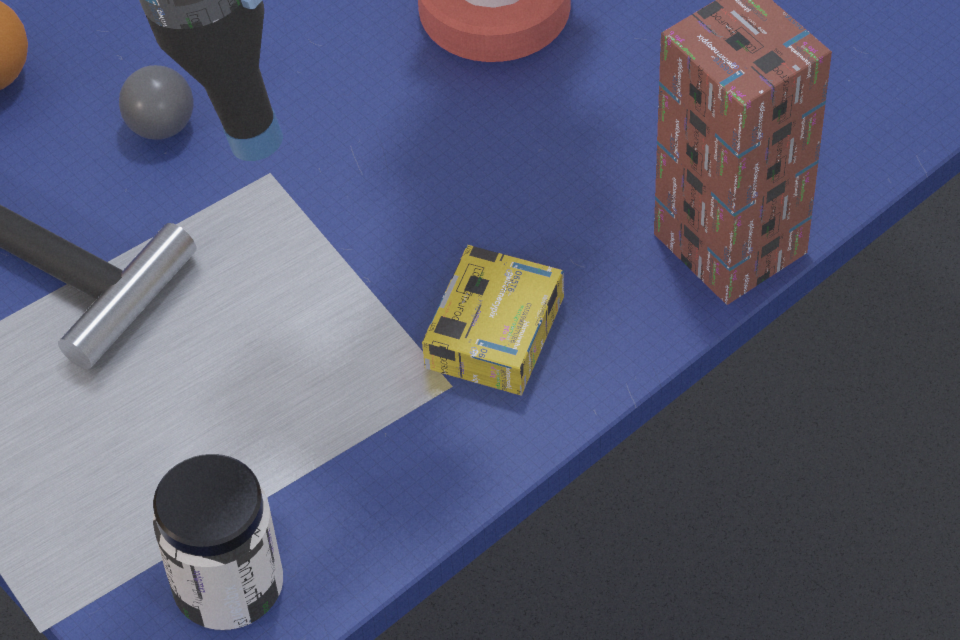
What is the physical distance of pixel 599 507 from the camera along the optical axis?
86.12 inches

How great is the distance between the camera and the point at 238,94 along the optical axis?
1270mm

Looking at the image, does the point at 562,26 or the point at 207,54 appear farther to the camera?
the point at 562,26

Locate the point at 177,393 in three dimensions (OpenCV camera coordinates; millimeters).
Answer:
(-191, 47, 1495)

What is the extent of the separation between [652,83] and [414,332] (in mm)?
263

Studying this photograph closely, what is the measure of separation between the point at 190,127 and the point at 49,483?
29.4 cm

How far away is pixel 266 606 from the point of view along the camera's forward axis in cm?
138.9

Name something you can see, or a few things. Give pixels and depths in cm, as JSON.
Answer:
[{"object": "jar", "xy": [217, 541], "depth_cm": 131.6}, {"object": "ball", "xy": [156, 102], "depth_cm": 158.2}]

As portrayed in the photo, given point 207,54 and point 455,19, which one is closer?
point 207,54

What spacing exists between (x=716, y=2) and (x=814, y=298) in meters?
0.942

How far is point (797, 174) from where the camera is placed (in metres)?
1.460

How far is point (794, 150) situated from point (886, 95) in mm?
208

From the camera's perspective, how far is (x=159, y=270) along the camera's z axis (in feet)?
5.006

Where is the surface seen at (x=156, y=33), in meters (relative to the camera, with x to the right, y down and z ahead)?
(-0.168, -0.149, 1.231)

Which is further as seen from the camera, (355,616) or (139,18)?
(139,18)

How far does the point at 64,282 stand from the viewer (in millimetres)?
1541

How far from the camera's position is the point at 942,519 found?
2.166 m

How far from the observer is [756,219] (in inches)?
57.71
